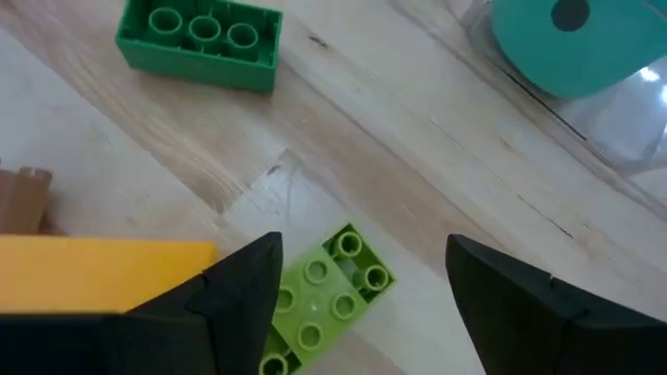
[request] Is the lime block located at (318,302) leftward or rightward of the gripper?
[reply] left
